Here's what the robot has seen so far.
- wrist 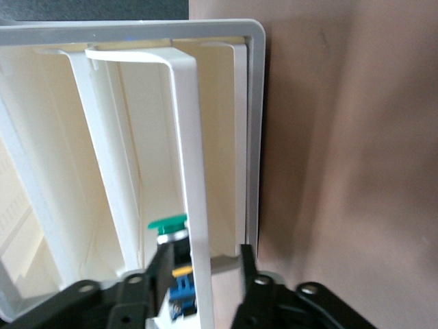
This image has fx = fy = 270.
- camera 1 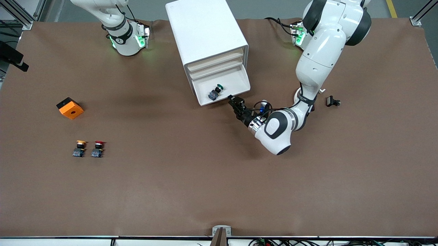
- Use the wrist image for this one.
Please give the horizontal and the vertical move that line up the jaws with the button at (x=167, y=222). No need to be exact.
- Left: 34 mm, up: 11 mm.
